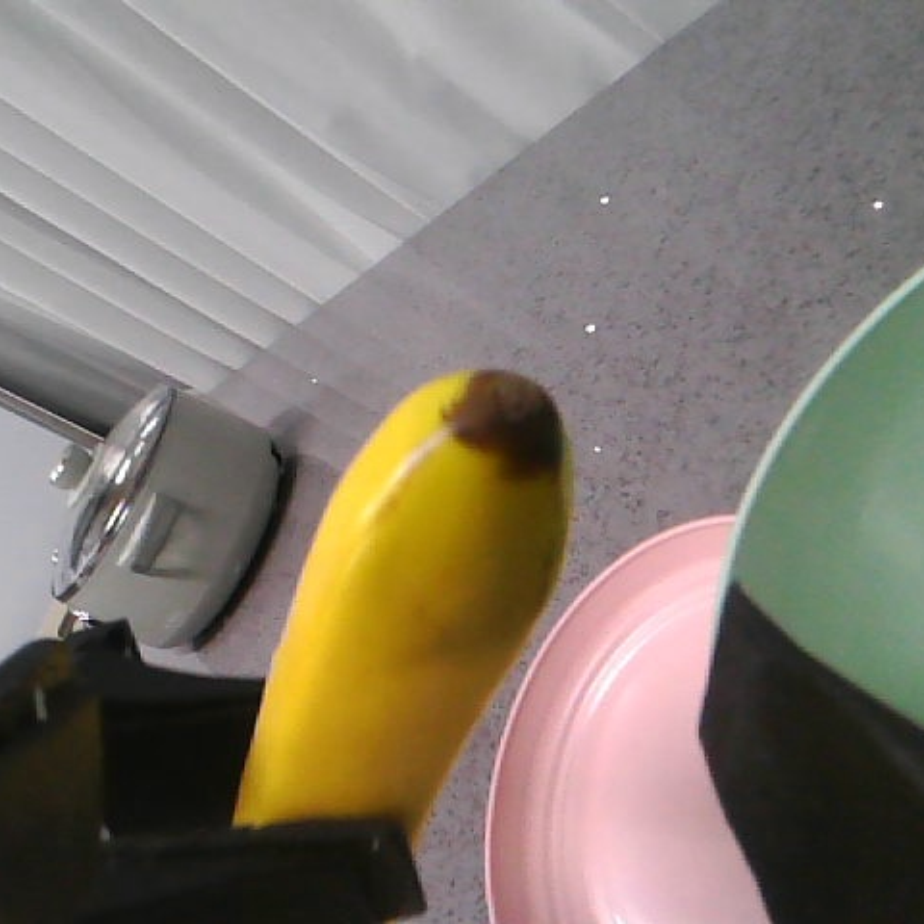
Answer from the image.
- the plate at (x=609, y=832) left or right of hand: right
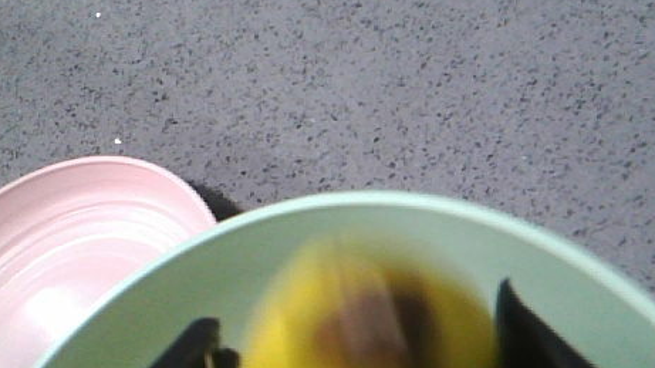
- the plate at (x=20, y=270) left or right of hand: left
